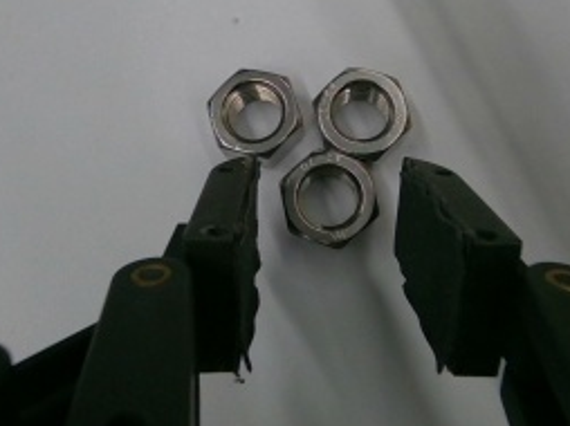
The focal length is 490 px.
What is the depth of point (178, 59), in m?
0.132
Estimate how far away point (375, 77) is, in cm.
11.8
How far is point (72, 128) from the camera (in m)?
0.131
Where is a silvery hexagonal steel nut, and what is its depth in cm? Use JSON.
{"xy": [252, 86], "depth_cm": 11.9}
